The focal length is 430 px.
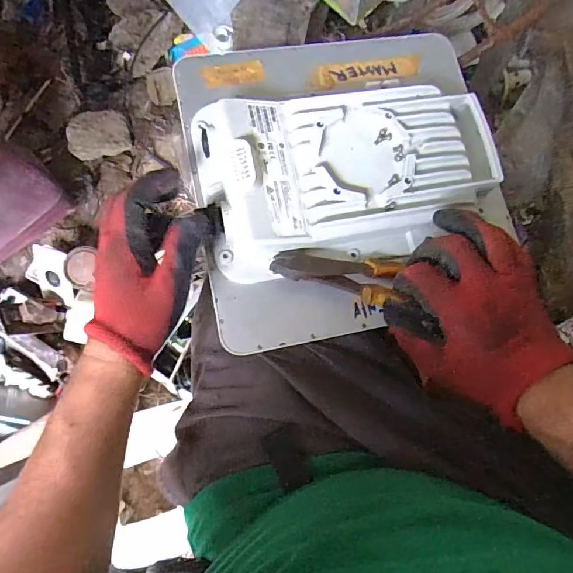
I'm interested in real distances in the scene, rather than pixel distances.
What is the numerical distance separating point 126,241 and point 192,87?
0.19m

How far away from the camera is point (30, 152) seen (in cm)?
86.2

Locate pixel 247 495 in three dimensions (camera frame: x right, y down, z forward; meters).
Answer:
(-0.032, 0.172, 0.355)

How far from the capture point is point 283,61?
1.463ft

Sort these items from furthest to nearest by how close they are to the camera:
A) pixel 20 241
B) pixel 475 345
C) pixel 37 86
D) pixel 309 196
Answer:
pixel 37 86, pixel 20 241, pixel 309 196, pixel 475 345

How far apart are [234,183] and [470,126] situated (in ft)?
0.81

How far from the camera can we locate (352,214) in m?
0.39

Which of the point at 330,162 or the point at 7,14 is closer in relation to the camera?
the point at 330,162

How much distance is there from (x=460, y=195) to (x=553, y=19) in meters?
0.28

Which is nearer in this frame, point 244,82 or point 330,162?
point 330,162

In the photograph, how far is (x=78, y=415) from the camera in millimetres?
312

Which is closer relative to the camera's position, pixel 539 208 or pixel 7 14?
pixel 539 208

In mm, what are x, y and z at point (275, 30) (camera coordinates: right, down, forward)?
(-13, -290, 487)

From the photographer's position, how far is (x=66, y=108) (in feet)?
2.84

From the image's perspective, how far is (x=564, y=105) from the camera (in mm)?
451

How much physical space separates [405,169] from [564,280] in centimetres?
18.2

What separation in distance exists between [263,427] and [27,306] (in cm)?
57.6

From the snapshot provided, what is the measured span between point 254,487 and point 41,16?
3.270 feet

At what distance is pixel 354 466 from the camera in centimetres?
34.1

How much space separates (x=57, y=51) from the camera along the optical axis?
34.22 inches

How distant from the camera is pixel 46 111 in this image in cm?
86.8

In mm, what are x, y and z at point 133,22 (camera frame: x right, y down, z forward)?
(-308, -530, 864)

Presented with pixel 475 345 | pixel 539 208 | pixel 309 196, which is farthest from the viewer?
pixel 539 208
